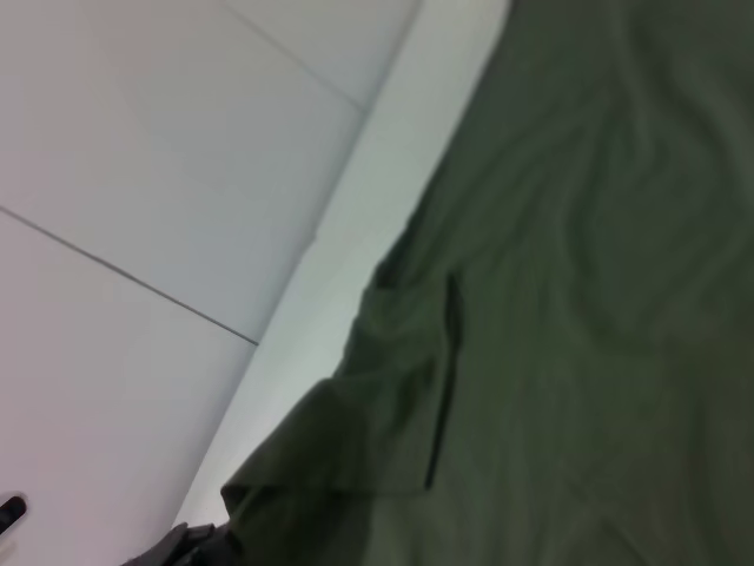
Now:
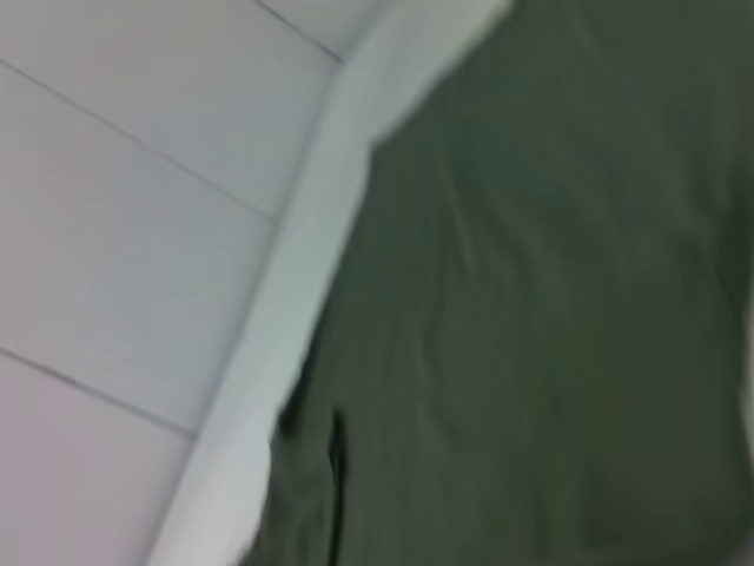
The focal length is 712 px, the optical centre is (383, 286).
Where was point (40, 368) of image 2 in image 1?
[92, 251]
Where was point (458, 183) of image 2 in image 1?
[615, 112]
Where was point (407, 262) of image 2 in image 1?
[529, 206]
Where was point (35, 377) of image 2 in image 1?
[87, 261]
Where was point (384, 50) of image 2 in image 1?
out of view
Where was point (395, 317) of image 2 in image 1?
[509, 280]
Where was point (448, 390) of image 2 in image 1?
[588, 419]
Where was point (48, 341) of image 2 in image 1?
[101, 222]
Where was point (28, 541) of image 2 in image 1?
[76, 434]
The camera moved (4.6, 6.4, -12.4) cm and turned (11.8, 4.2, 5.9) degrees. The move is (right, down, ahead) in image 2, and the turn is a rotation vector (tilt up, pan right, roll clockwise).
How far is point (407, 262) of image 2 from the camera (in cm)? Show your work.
Match in image 1: (529, 206)
Lens distortion: small
Corrected for the turn = (529, 206) rotated by (-11.8, -4.2, -5.9) degrees = (473, 341)
Parallax in y = 341 - 262 = 79 px
Pixels from centre = 341 - 286 = 55 px
Depth = (focal length × move down - pixels from centre × move ahead) / parallax = (712 × 6.4 - 55 × (-12.4)) / 79 = (4556.8 - (-682)) / 79 = 5238.8 / 79 = 66.3 cm
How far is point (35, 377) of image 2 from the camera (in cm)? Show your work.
Match in image 1: (87, 261)
Lens distortion: small
Corrected for the turn = (87, 261) rotated by (-11.8, -4.2, -5.9) degrees = (24, 446)
Parallax in y = 446 - 377 = 69 px
Pixels from centre = 446 - 286 = 160 px
Depth = (focal length × move down - pixels from centre × move ahead) / parallax = (712 × 6.4 - 160 × (-12.4)) / 69 = (4556.8 - (-1984)) / 69 = 6540.8 / 69 = 94.8 cm
